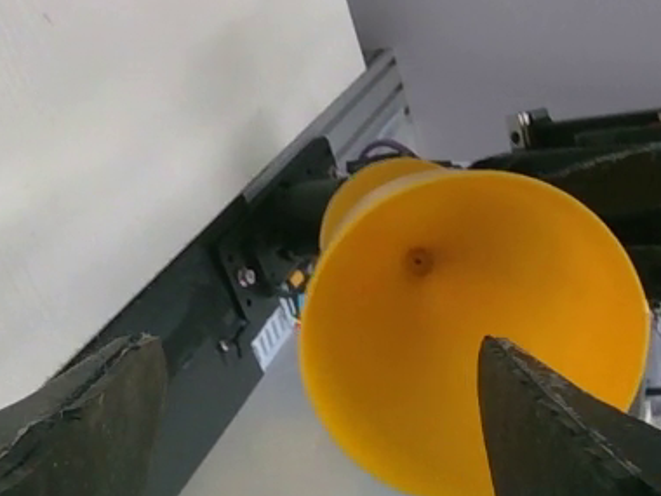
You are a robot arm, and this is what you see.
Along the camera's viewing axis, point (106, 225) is 46 centimeters out.
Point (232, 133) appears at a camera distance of 58 centimeters.
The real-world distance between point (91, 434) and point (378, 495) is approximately 71 centimeters.
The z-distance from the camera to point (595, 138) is 29 centimeters.
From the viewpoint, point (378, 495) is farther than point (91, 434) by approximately 67 centimeters.
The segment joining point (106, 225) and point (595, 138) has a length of 29 centimeters.
